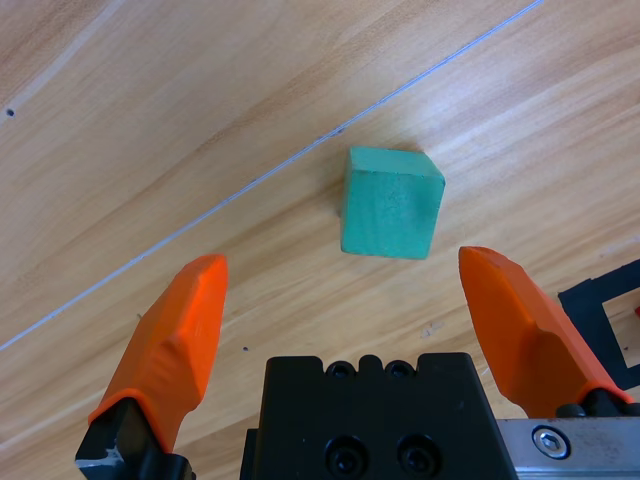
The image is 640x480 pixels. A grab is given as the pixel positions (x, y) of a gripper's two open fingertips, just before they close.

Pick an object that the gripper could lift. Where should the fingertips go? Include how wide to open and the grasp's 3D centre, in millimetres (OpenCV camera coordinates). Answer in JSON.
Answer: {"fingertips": [[322, 188], [444, 197]], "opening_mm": 62, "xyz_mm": [33, -25, 199]}

